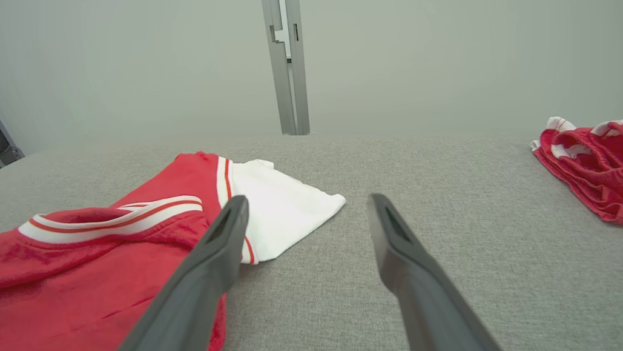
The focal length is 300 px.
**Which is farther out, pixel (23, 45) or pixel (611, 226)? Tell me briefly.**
pixel (23, 45)

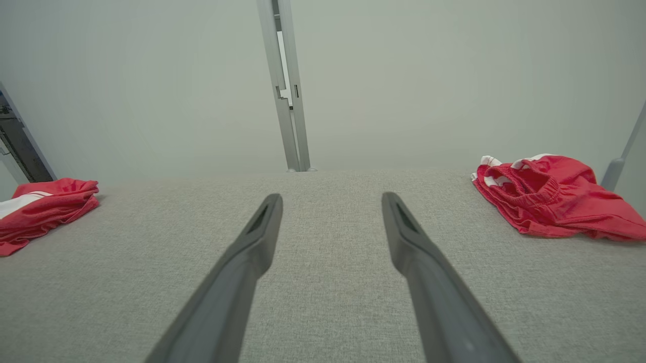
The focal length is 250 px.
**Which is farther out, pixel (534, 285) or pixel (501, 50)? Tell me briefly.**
pixel (501, 50)

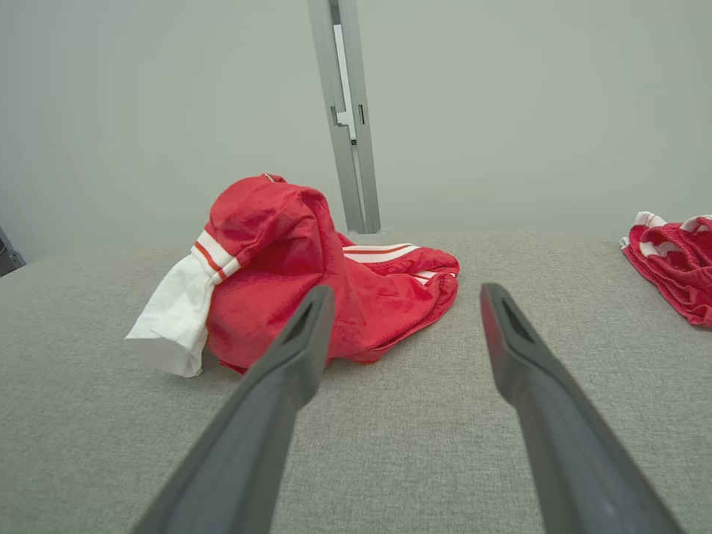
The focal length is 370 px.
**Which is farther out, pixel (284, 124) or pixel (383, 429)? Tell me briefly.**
pixel (284, 124)

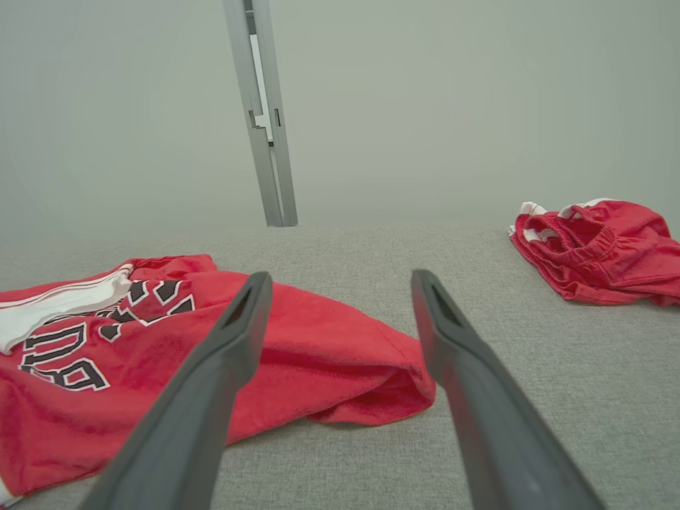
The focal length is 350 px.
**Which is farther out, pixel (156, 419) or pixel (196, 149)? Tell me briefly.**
pixel (196, 149)

